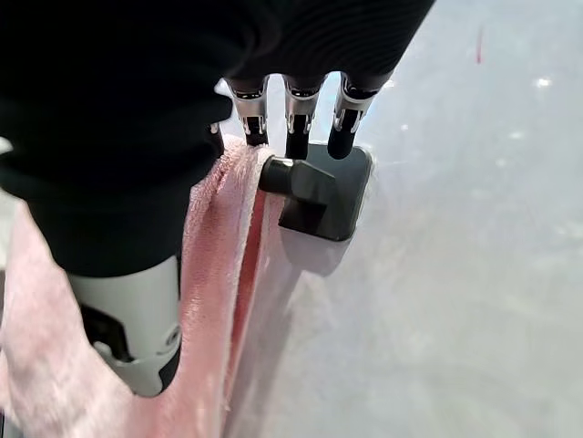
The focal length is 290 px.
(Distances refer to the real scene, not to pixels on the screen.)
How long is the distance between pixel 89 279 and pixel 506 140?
0.700ft

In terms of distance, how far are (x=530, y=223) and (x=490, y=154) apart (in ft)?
0.15

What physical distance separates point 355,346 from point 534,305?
104 millimetres

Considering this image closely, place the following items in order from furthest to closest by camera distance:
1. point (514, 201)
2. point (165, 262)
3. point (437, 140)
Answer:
point (437, 140), point (514, 201), point (165, 262)

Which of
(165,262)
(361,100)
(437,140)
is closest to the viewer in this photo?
(165,262)

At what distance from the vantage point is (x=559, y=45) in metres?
0.16

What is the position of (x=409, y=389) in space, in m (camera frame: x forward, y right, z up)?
(0.182, 0.084, -0.099)

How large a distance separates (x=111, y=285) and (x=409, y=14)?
97 mm

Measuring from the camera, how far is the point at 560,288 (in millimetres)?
149

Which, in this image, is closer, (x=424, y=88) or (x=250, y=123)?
(x=250, y=123)

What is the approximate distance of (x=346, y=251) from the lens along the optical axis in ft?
0.68

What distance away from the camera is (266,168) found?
17.8 centimetres

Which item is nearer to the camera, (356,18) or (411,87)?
(356,18)

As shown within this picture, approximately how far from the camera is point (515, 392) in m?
0.15

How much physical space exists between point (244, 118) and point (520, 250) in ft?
0.56

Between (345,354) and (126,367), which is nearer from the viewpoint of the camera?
(126,367)

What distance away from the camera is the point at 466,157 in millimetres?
177

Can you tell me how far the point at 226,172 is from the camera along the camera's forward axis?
0.19 metres

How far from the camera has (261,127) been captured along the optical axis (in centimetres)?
17.2

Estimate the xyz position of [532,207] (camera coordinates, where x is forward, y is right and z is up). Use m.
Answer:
(0.159, 0.142, 0.014)

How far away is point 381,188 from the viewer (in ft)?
0.66

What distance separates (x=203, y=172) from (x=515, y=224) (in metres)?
0.18

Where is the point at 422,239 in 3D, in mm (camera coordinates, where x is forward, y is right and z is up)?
(185, 94, -4)
